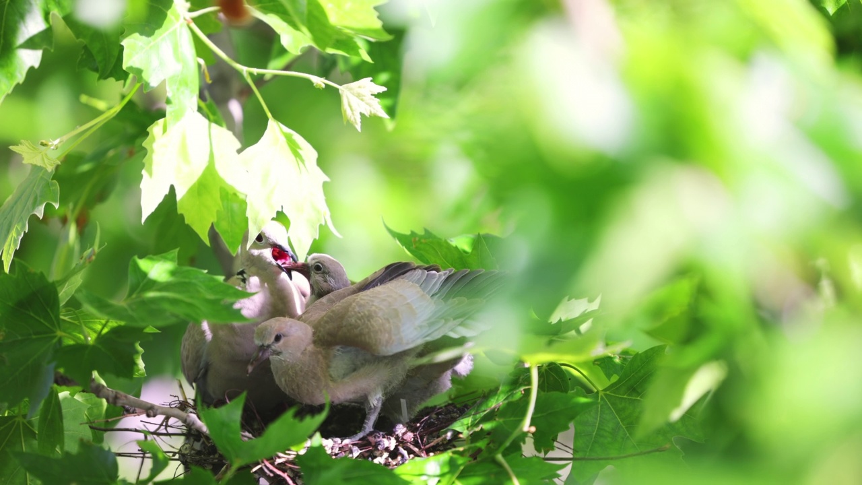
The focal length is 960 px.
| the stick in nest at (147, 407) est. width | 0.009 m |
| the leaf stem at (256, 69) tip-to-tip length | 0.125 m |
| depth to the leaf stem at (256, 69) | 0.751 m |
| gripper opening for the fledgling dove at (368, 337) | 0.087 m |
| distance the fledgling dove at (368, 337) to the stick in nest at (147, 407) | 0.166 m |
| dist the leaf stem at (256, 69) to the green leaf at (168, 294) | 0.218 m |
